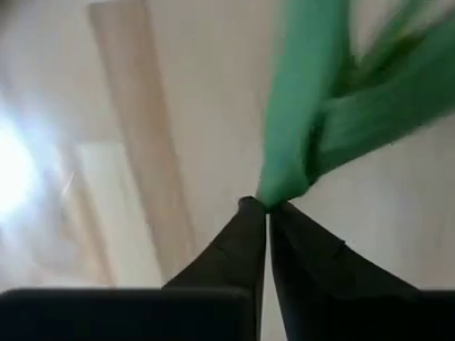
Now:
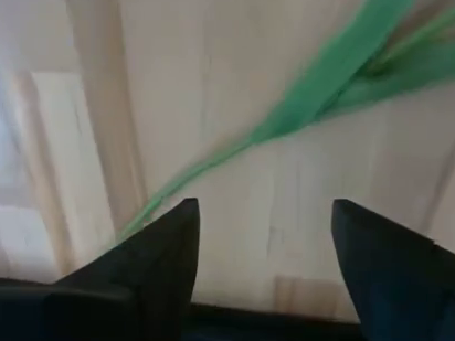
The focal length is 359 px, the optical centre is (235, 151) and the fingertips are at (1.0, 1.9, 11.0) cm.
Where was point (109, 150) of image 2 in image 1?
[159, 220]
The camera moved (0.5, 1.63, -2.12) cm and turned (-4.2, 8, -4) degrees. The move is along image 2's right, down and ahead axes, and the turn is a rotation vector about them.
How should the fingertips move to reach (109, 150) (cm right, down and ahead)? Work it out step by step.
Same point in image 1: (159, 220)
Lens distortion: small
Without the rotation = (159, 220) rotated by (4.2, -8, 4) degrees = (102, 188)
Disparity in y = 188 - 150 = 38 px
Pixels from centre = 188 - 151 = 37 px
Depth = (focal length * move down - pixels from centre * move ahead) / disparity = (359 * 1.63 - 37 * (-2.12)) / 38 = (585.17 - (-78.44)) / 38 = 663.61 / 38 = 17.5 cm
Right of the camera = (x - centre x) * depth / focal length = (109 - 235) * 17.5 / 359 = -6.1 cm
Down from the camera = (y - centre y) * depth / focal length = (150 - 151) * 17.5 / 359 = 0.0 cm
Offset = (right, down, depth) - fingertips = (-6.1, 0.0, 17.5) - (1.0, 1.9, 11.0) = (-7.1, -1.9, 6.5) cm
Would closing now pinch that exact spot? no
